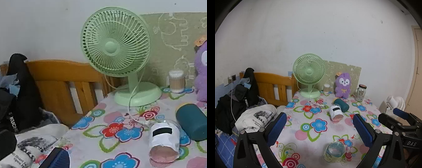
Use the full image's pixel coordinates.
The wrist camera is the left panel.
What is the Euclidean distance between the dark teal cup at (195, 122) and the white cup at (164, 139)? Give it in meters. -> It comes to 0.105 m.
What is the Euclidean distance between the spot at (161, 4) and the spot at (197, 145)? Give it in meters. -> It comes to 0.486 m.
What is the Euclidean distance between the spot at (33, 43) and the spot at (70, 142)? Give it in meters. -> It comes to 0.731 m.
What is the Euclidean distance between the spot at (94, 62) and the spot at (79, 42)? Give it in meters. -> It comes to 0.298 m.
